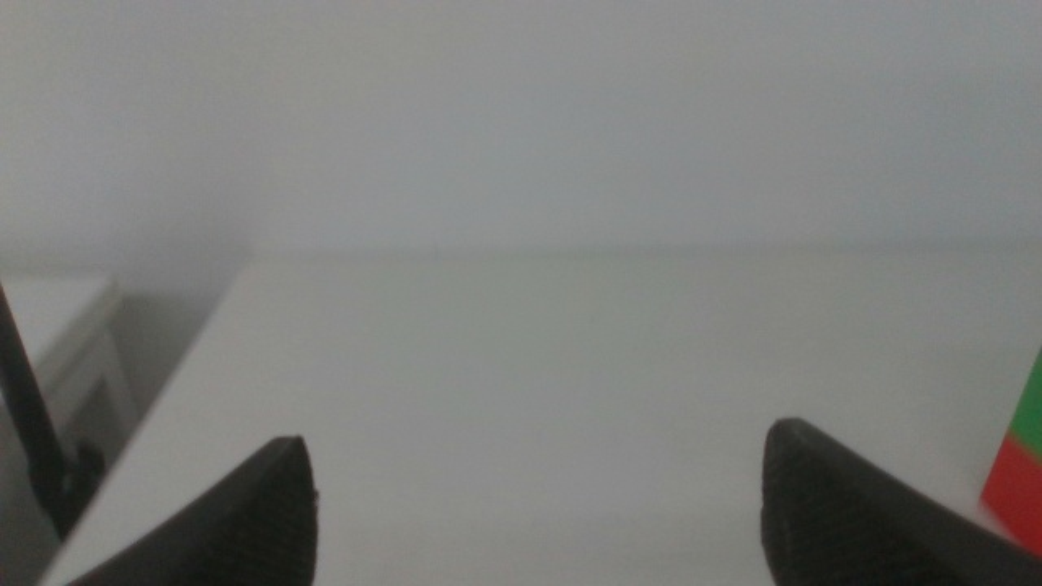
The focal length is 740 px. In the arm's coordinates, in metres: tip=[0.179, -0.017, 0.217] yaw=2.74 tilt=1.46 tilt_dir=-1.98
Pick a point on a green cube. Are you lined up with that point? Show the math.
Green cube: pixel (1031, 409)
Going straight down, the gripper lands: below the image
Gap right in the image ≈ 0.243 m
Gap up in the image ≈ 0.195 m
Image right, in the arm's axes = (cos(yaw), sin(yaw)) = (cos(2.74), sin(2.74)) = (-0.920, 0.391)
Image up, in the arm's axes = (-sin(yaw), cos(yaw)) = (-0.391, -0.920)
Move = gap right × image right + gap up × image up = 0.243 × (-0.920, 0.391) + 0.195 × (-0.391, -0.920) = (-0.300, -0.084) m
New position = tip + move = (0.179, -0.017) + (-0.300, -0.084) = (-0.121, -0.101) m
Distance to move = √((-0.300)² + (-0.084)²) = 0.312 m
Lined up (within 0.02 m)? 0.312 ≥ 0.02, so no
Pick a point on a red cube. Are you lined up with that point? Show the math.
Red cube: pixel (1018, 487)
Going straight down, the gripper lands: below the image
Gap right in the image ≈ 0.247 m
Gap up in the image ≈ 0.189 m
Image right, in the arm's axes = (cos(yaw), sin(yaw)) = (cos(2.74), sin(2.74)) = (-0.920, 0.391)
Image up, in the arm's axes = (-sin(yaw), cos(yaw)) = (-0.391, -0.920)
Move = gap right × image right + gap up × image up = 0.247 × (-0.920, 0.391) + 0.189 × (-0.391, -0.920) = (-0.301, -0.077) m
New position = tip + move = (0.179, -0.017) + (-0.301, -0.077) = (-0.122, -0.094) m
Distance to move = √((-0.301)² + (-0.077)²) = 0.311 m
Lined up (within 0.02 m)? 0.311 ≥ 0.02, so no
